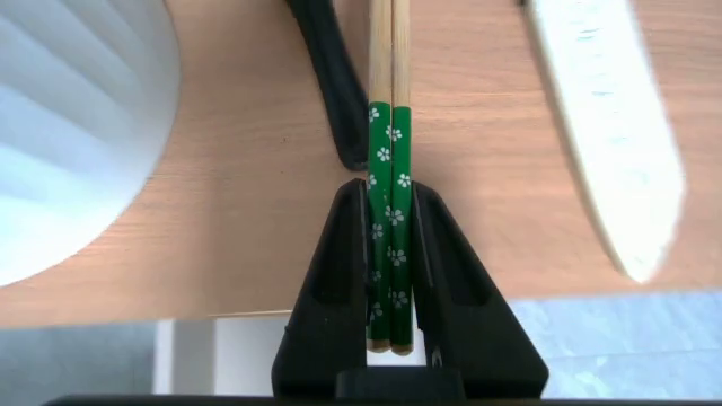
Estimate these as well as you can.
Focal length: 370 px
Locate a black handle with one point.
(327, 91)
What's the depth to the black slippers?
I don't see the black slippers anywhere in the frame.
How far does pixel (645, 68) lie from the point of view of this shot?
That's 0.173 m.
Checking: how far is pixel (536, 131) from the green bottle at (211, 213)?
I don't see any green bottle in this image.
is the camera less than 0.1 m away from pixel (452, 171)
No.
